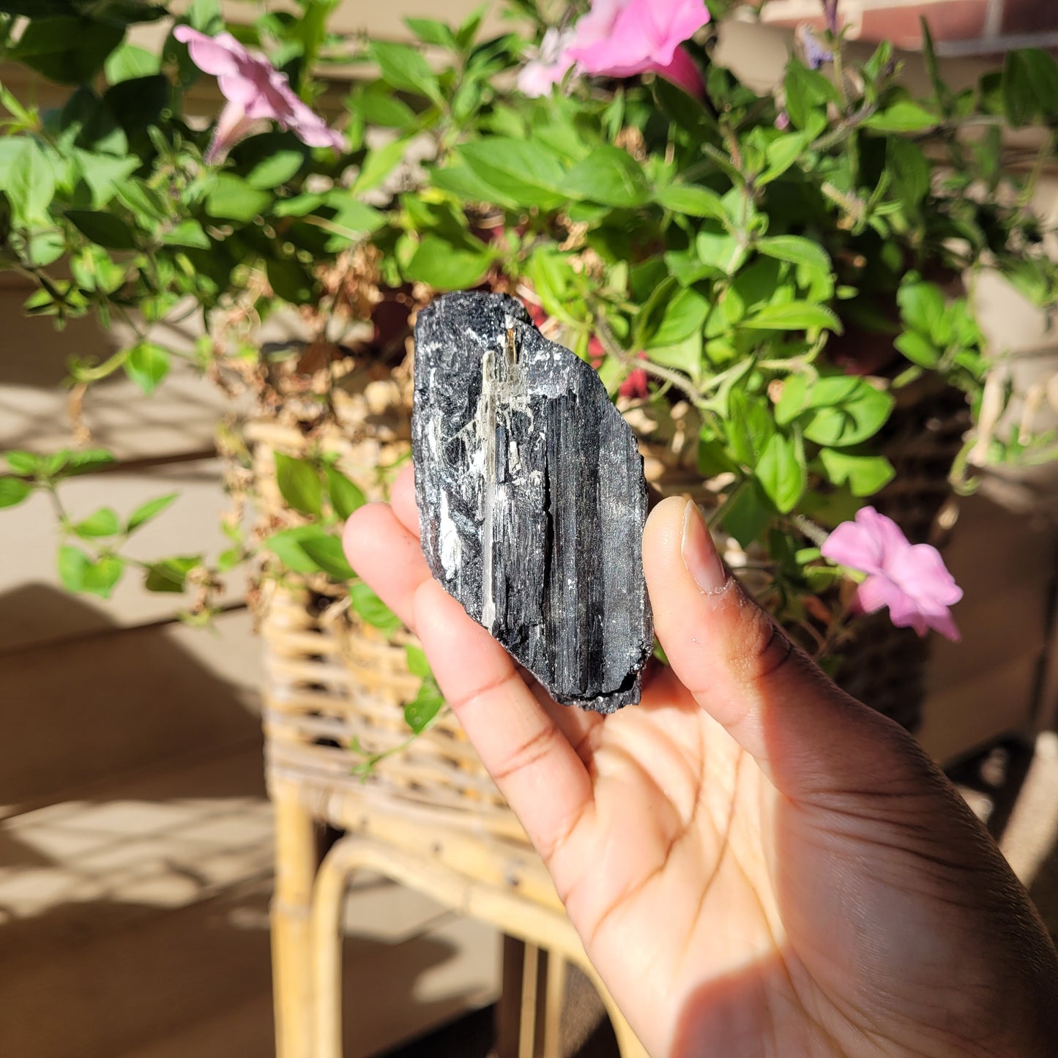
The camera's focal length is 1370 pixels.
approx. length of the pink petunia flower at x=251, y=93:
3 inches
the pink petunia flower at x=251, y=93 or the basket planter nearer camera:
the pink petunia flower
